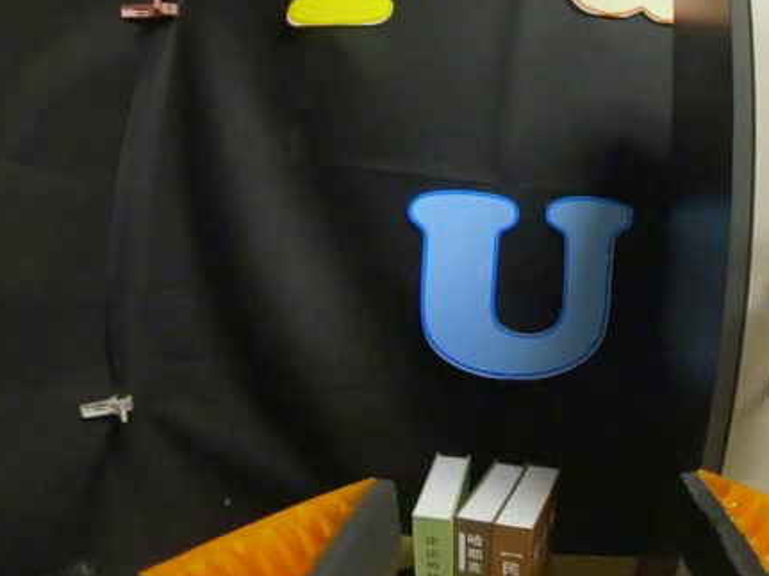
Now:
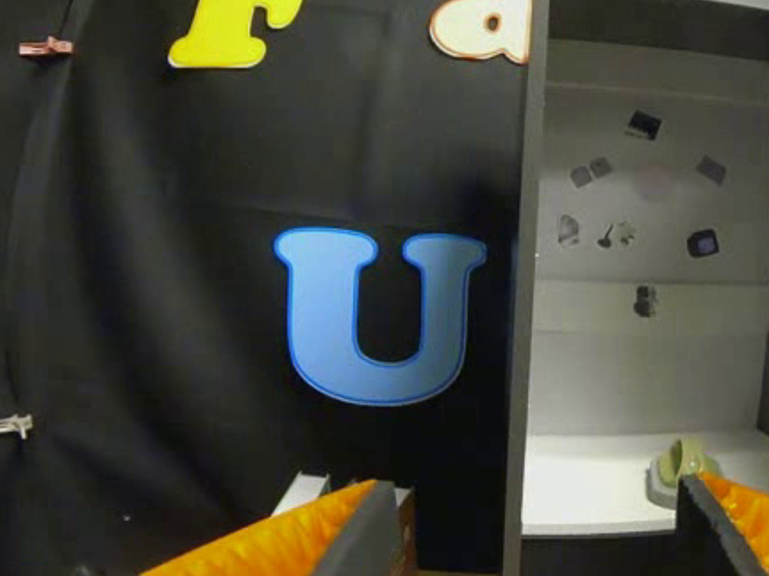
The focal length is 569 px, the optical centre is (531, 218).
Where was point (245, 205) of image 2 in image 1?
[377, 168]
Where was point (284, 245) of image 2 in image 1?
[419, 209]
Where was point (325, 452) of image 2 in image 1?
[457, 428]
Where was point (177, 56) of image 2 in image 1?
[296, 14]
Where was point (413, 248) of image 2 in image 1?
[555, 212]
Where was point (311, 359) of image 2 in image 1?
[445, 331]
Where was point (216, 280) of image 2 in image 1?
[343, 248]
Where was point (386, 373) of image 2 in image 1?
[524, 345]
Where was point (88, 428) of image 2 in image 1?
[194, 410]
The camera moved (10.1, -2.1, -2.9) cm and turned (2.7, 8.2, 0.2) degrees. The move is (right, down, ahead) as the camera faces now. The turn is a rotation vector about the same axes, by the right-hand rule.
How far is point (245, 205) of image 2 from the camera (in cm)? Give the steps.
Same point in image 1: (377, 168)
Lens distortion: too large to triangulate
Depth by eye ≈ 80.2 cm
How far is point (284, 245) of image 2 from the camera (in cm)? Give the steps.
Same point in image 1: (419, 209)
Lens distortion: too large to triangulate
Depth by eye ≈ 80.9 cm
